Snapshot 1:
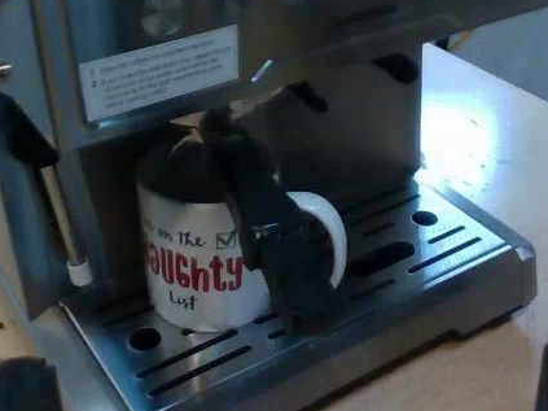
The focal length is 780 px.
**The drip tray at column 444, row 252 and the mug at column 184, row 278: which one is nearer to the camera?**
the mug

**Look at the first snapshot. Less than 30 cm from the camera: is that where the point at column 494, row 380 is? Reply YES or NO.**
NO

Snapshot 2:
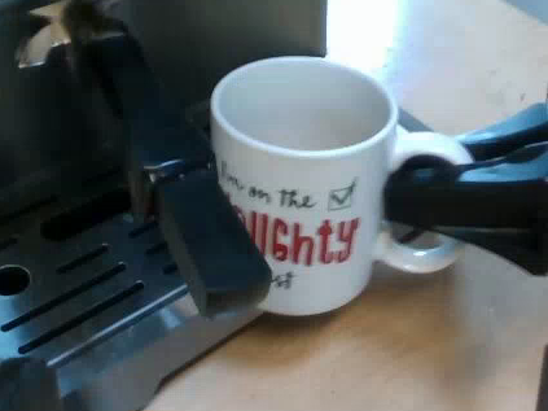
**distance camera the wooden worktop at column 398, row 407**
about 41 cm

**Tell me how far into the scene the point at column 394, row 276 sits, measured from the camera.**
about 48 cm

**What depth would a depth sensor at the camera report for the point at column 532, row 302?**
about 47 cm

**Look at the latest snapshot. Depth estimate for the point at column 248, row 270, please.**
about 22 cm

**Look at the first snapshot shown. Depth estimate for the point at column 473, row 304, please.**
about 52 cm

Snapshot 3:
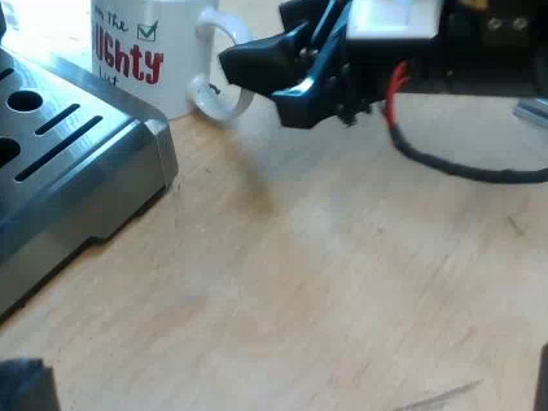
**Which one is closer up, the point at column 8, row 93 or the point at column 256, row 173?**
the point at column 8, row 93

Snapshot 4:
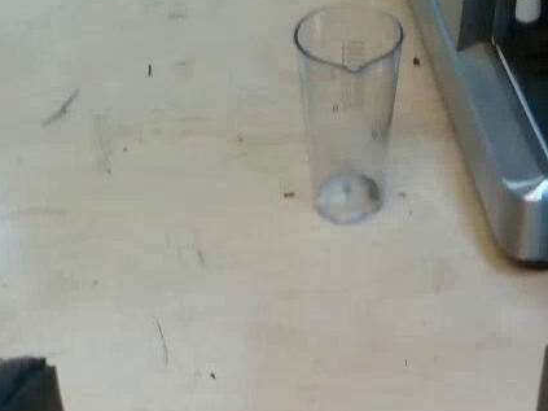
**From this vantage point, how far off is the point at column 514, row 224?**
about 38 cm

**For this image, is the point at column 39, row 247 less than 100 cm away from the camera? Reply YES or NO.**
YES

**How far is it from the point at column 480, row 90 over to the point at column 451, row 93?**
about 4 cm

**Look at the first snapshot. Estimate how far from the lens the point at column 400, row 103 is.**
about 57 cm

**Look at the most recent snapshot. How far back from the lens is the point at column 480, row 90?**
about 43 cm

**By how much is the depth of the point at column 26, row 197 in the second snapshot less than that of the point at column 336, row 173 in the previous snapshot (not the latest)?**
11 cm

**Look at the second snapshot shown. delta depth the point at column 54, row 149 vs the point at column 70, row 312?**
about 6 cm

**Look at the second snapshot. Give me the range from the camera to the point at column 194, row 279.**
about 22 cm

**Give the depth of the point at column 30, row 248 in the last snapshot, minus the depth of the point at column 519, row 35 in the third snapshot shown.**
8 cm

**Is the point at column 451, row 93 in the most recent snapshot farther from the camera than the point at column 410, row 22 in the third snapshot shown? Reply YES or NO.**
YES

